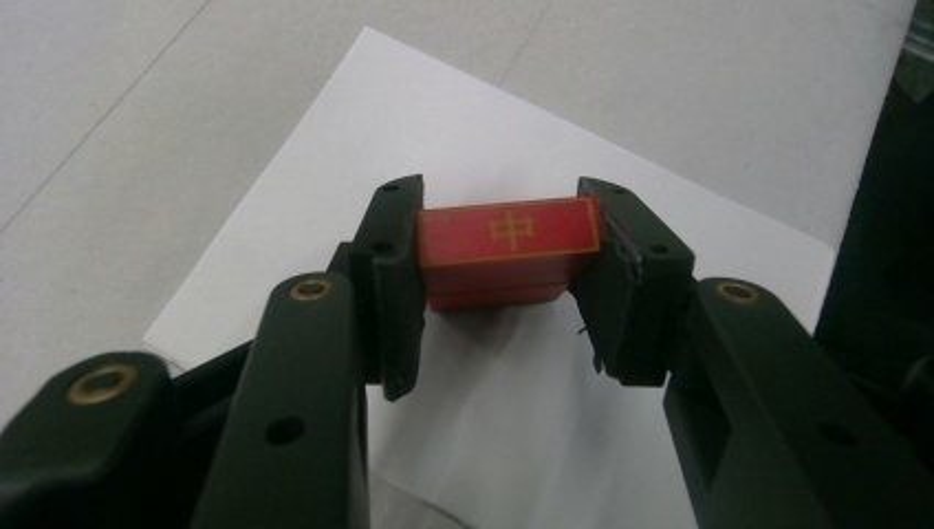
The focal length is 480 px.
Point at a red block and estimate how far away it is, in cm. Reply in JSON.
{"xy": [503, 252], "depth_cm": 8.7}
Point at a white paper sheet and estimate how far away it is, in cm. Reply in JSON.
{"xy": [520, 441], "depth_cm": 11.5}
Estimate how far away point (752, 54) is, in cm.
15.3
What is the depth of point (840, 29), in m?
0.158
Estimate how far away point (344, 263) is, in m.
0.084
